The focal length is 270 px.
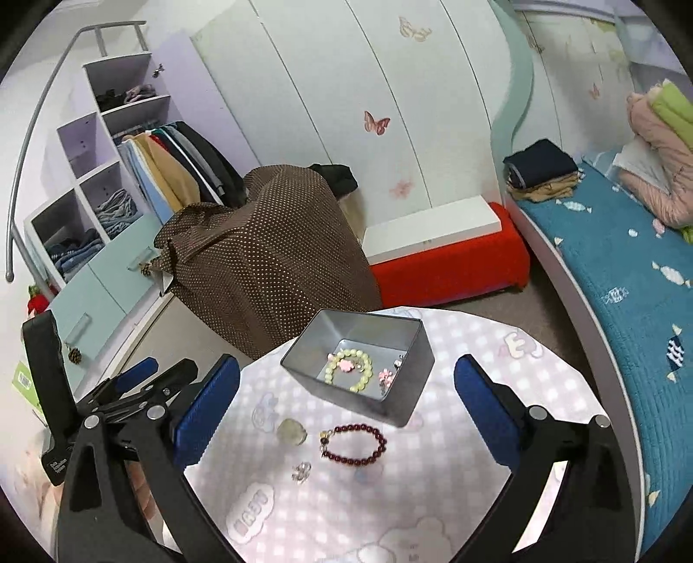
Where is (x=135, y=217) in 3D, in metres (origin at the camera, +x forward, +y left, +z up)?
(0.819, 0.862, 0.265)

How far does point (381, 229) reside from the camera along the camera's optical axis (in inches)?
51.09

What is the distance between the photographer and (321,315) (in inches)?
13.45

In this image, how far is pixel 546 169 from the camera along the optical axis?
2.539 feet

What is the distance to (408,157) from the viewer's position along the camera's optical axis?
1136mm

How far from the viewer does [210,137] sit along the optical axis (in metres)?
1.094

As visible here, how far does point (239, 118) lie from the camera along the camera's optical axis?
3.582 ft

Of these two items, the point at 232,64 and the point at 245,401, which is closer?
the point at 245,401

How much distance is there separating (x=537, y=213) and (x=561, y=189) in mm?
191

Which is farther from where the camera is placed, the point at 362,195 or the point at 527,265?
the point at 362,195

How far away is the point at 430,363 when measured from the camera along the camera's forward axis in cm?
27.2

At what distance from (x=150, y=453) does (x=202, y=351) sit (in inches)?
38.71

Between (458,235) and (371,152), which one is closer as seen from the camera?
(458,235)

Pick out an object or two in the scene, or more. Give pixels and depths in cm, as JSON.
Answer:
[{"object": "pink charm", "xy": [345, 365], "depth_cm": 32.8}, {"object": "round checked table", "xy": [448, 440], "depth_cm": 20.7}]

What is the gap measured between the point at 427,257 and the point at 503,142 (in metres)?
0.674

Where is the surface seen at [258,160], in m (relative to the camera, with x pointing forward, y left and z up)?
(1.229, 0.451, 0.630)

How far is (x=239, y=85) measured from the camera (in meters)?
0.976

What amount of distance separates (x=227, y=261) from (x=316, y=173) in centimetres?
48.9
